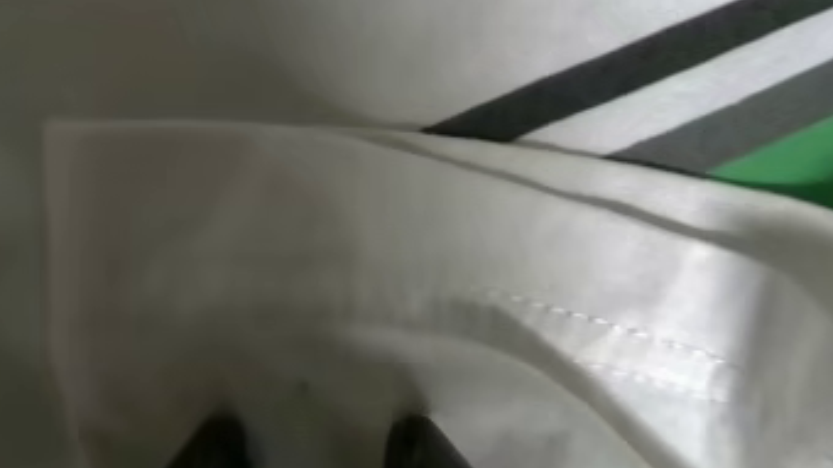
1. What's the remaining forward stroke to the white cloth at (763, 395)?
0.007 m
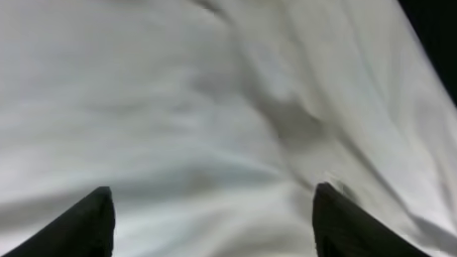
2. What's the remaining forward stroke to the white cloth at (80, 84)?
0.091 m
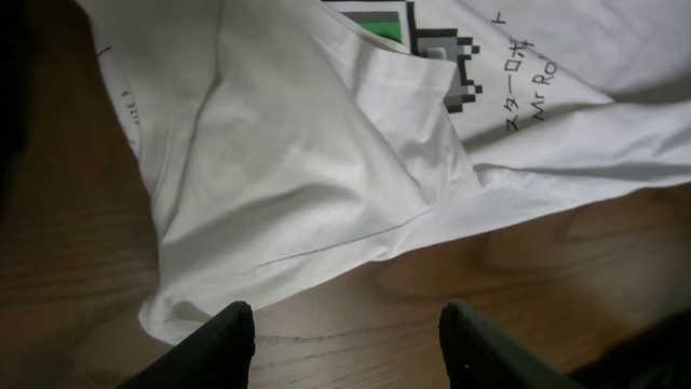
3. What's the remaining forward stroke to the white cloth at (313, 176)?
0.143 m
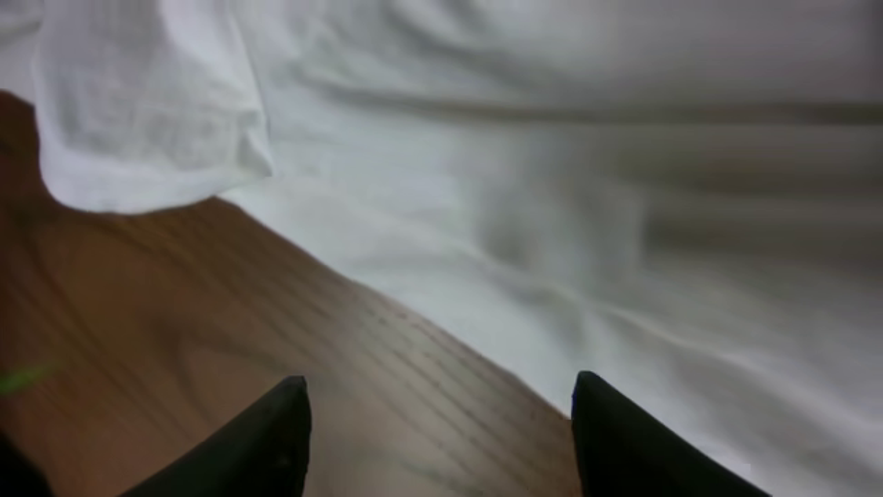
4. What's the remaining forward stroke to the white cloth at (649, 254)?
0.060 m
